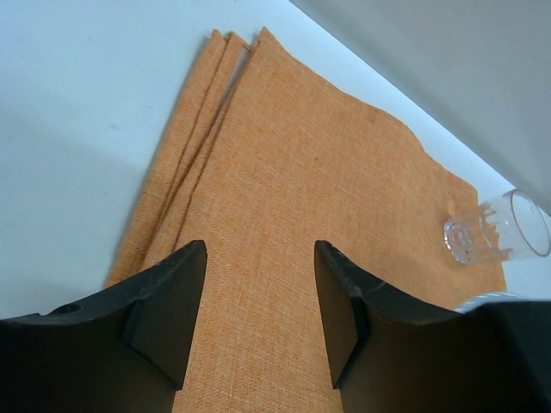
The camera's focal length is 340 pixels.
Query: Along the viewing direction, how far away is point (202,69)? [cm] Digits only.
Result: 30.4
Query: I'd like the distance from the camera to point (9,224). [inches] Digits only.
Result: 7.6
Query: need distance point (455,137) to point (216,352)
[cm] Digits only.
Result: 55.5
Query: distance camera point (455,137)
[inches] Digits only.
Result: 23.0
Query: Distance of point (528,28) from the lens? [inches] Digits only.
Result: 17.0
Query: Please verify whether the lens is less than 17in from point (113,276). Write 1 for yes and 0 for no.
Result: 1
